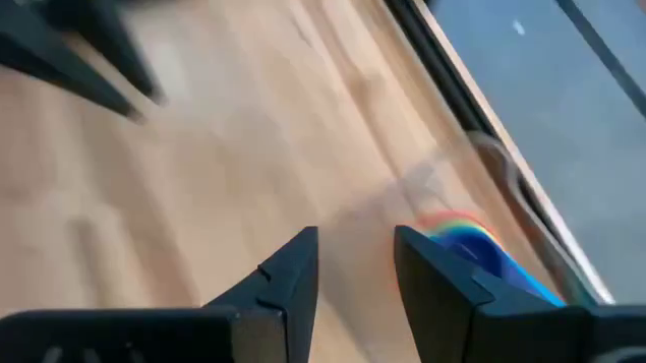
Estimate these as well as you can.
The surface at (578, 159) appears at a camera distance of 138.6 centimeters.
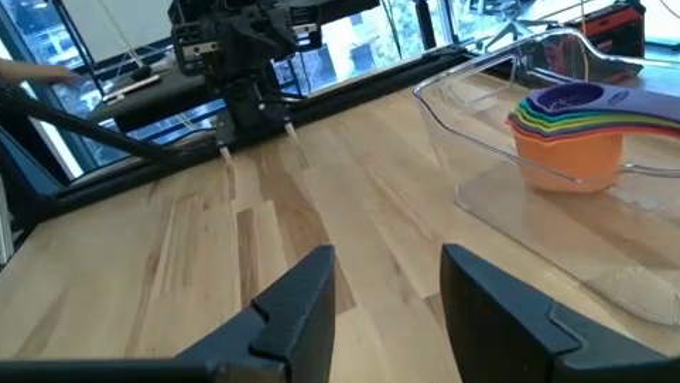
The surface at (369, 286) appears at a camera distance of 35.7 centimeters.
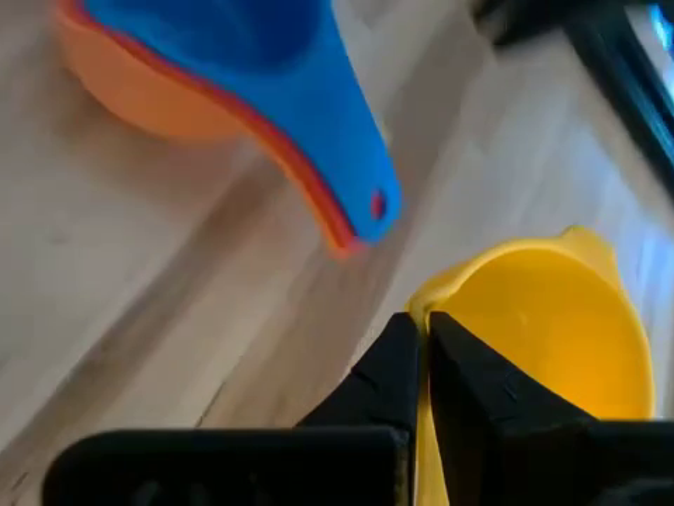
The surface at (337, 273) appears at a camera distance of 21.2 centimeters.
